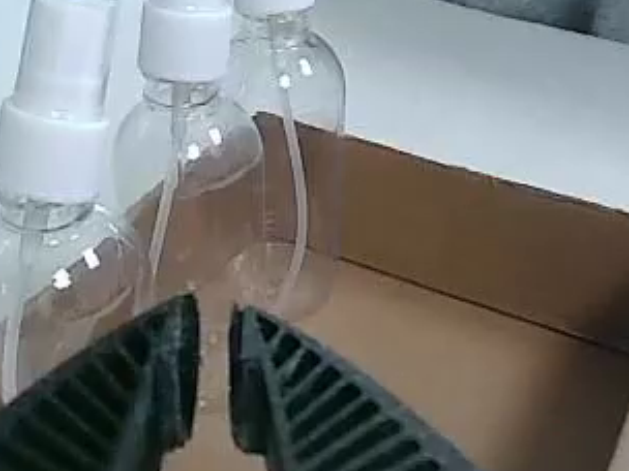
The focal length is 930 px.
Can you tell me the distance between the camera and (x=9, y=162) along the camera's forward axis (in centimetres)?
19.7

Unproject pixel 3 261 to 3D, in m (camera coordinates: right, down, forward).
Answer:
(-0.071, 0.006, 0.209)

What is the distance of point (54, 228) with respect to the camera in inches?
8.11

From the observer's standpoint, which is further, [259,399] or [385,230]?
[385,230]

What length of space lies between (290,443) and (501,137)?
15.11 inches

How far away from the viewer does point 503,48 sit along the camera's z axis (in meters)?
0.555

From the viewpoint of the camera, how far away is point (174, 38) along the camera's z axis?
0.769 feet

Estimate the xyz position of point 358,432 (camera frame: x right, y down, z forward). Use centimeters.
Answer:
(0.5, 2.2, 10.6)

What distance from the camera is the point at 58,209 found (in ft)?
0.669

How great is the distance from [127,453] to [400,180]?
25.1cm

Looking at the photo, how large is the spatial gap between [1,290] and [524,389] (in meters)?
0.194

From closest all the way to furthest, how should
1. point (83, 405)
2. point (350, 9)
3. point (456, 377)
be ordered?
point (83, 405), point (456, 377), point (350, 9)

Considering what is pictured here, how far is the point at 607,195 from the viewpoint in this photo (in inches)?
17.28

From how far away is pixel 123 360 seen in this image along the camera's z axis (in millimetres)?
121

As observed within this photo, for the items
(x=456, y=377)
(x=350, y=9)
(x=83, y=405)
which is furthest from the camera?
(x=350, y=9)

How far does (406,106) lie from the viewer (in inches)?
19.54

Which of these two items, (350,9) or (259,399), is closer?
(259,399)

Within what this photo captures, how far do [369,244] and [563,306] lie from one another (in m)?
0.076

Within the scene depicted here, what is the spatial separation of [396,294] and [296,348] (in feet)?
0.791

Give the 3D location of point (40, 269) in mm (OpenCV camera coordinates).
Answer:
(-62, 8, 208)

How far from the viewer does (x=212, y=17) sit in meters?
0.236

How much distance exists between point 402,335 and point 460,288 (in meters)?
0.032
